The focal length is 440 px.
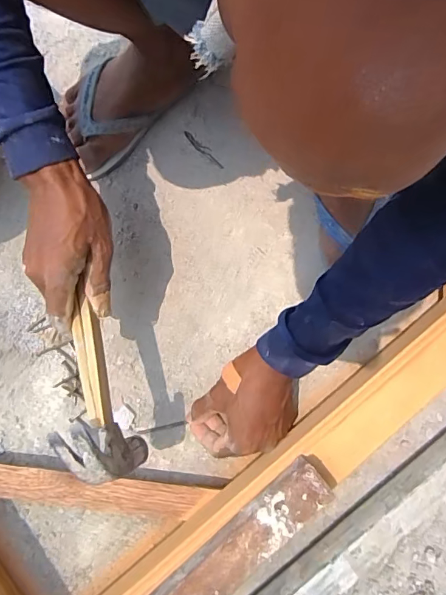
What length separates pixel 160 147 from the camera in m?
0.576

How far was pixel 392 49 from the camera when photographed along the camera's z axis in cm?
11.3

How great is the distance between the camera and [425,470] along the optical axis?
1.497 ft

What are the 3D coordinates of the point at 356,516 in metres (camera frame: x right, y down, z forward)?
(0.139, 0.228, 0.454)

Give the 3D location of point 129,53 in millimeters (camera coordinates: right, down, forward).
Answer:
(-110, -288, 517)

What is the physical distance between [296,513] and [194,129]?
1.532ft

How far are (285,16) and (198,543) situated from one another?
0.392 m

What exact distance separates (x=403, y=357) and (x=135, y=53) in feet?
1.471

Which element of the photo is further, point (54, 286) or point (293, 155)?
point (54, 286)

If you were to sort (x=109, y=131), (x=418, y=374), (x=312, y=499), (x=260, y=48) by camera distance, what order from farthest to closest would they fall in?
(x=109, y=131) > (x=418, y=374) > (x=312, y=499) > (x=260, y=48)

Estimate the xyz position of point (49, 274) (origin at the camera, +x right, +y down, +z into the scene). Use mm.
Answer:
(-151, -20, 380)

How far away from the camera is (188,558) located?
371mm

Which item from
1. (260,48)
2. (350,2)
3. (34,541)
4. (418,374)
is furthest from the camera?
(34,541)

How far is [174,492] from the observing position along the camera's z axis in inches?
17.94

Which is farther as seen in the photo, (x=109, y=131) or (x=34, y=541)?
(x=109, y=131)

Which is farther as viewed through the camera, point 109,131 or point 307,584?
point 109,131

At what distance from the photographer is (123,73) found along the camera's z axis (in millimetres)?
524

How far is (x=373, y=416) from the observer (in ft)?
1.344

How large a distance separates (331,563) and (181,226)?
40.6 centimetres

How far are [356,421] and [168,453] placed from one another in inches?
8.51

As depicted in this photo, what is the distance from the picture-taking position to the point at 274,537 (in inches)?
13.82

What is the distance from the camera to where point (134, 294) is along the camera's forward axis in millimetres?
536

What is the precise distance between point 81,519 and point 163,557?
0.418 ft
